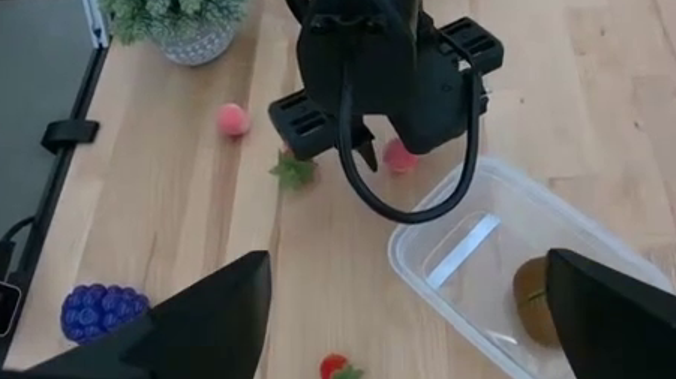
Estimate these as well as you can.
Input: Approaching the red strawberry at (x=339, y=373) to sweep it over to the brown oval fruit at (x=529, y=288): come at it from the right or left, in camera terms?
Output: Left.
Input: If a divider were set up midway between the brown oval fruit at (x=529, y=288) and the red strawberry at (x=339, y=373), which compartment would the red strawberry at (x=339, y=373) end up in, from the camera's view: left or right?
Output: Left.
